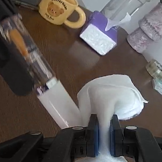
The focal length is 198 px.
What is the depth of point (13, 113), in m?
0.266
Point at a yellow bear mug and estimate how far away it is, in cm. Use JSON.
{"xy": [60, 6], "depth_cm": 50.2}
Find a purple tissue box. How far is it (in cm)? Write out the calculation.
Pixel: (99, 34)
Endpoints: (87, 22), (114, 47)
Apparent size = √((114 - 87)² + (47 - 22)²) = 37 px
Actual size ≈ 10.7 cm
Depth = focal length · actual size / apparent size = 198 · 10.7 / 37 = 57.3 cm
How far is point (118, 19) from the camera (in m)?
0.720
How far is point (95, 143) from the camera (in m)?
0.104
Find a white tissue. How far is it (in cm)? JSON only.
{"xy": [115, 95], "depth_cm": 14.4}
